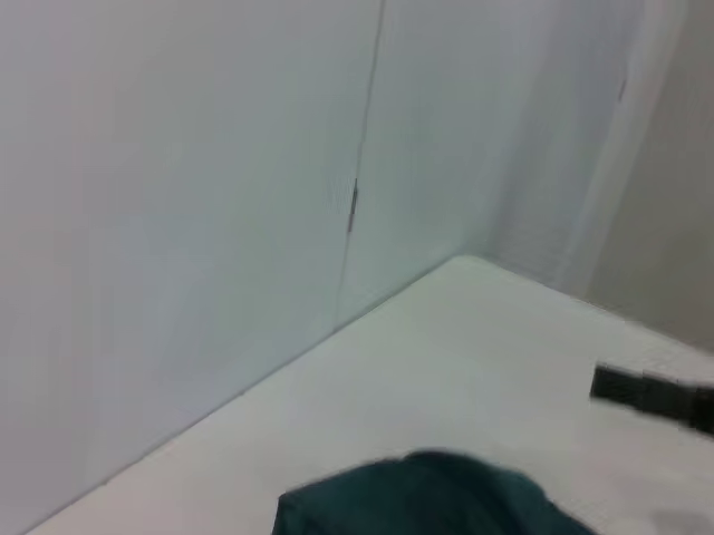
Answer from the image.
What is the distance between the camera and the white wall at (223, 168)? I need it in m. Reply in plain English. (Use "missing" if it's out of view.) -> The depth is 0.406 m.
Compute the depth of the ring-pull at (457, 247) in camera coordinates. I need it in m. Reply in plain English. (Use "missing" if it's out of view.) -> missing
